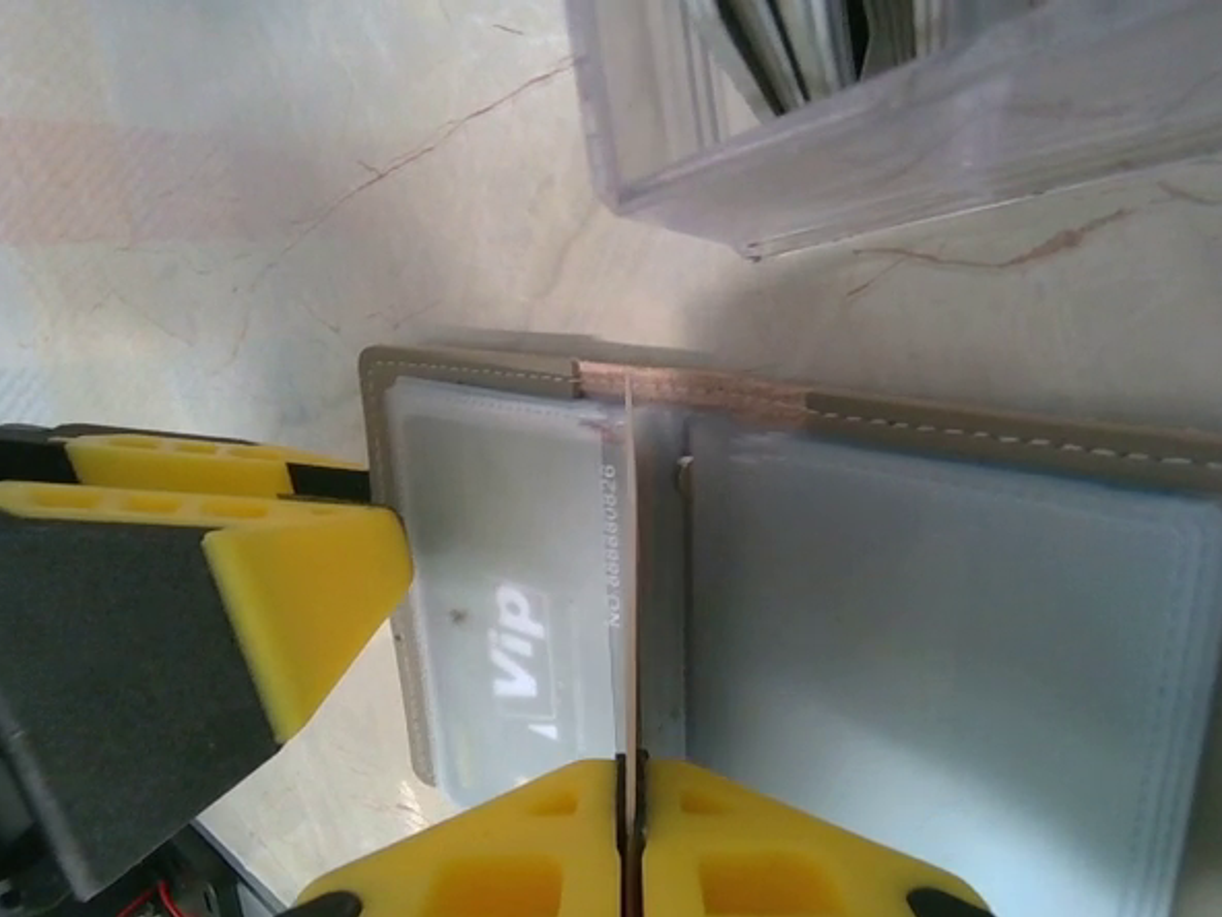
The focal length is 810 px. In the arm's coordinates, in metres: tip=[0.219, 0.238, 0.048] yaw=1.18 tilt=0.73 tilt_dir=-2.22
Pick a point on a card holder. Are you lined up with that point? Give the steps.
Card holder: pixel (958, 682)
Spot straight below the gripper: (784, 686)
Offset right in the picture: about 0.024 m
Offset up in the picture: about 0.009 m
Picture right, in the arm's axes = (cos(yaw), sin(yaw)) = (cos(1.18), sin(1.18)) = (0.381, 0.925)
Picture up, in the arm's axes = (-sin(yaw), cos(yaw)) = (-0.925, 0.381)
Move = offset right * picture right + offset up * picture up = 0.024 * (0.381, 0.925) + 0.009 * (-0.925, 0.381) = (0.001, 0.026) m
Target = tip + move = (0.219, 0.238) + (0.001, 0.026) = (0.220, 0.264) m
Length of the move = sqrt(0.001^2 + 0.026^2) = 0.026 m
Lined up (within 0.02 m)? 0.026 >= 0.02, so no
